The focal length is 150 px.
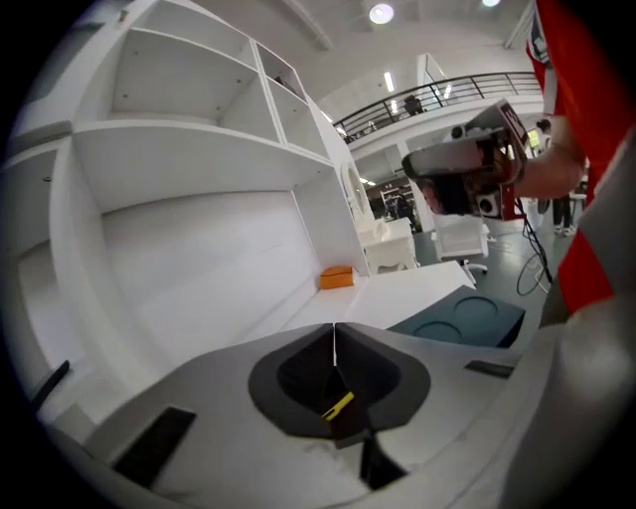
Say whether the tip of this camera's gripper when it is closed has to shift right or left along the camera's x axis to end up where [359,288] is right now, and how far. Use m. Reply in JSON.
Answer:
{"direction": "right", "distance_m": 0.134}

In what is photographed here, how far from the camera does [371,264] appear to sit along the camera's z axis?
1190 millimetres

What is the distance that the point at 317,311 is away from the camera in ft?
1.65

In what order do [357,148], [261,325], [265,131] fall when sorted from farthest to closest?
[357,148] → [261,325] → [265,131]

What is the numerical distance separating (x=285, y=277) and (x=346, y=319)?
11.04 inches

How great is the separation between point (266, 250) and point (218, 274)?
0.640 ft

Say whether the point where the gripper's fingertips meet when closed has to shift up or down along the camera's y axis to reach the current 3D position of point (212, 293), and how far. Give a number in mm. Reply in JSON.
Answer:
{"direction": "down", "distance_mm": 55}

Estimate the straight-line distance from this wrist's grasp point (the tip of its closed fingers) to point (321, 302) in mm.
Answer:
463

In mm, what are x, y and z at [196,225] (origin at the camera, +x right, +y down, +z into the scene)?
(-338, -73, 327)

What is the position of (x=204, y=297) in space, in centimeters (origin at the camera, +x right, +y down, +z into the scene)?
(-30.1, 11.5, 31.3)

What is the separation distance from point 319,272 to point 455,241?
116.9 centimetres

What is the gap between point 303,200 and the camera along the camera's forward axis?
2.133 ft

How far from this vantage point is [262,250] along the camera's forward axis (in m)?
0.51

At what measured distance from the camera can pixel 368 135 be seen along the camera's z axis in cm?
294.9

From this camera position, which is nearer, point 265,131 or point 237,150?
point 237,150

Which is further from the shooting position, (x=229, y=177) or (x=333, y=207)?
(x=333, y=207)

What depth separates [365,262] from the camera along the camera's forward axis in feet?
2.06

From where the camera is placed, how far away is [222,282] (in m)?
0.36

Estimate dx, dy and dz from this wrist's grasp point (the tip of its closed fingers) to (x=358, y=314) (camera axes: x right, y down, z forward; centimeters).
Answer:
(9.7, 13.2, 31.1)

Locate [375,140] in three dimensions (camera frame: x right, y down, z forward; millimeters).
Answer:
(1243, -2673, 2985)

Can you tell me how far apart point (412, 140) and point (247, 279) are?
173.95 inches

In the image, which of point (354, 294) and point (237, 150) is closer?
point (237, 150)

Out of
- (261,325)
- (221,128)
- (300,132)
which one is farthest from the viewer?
(300,132)

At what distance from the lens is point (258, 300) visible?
1.473 feet

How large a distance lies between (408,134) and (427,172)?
4.16 meters

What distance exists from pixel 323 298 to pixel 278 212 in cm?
40.0

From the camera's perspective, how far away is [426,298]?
37.2 centimetres
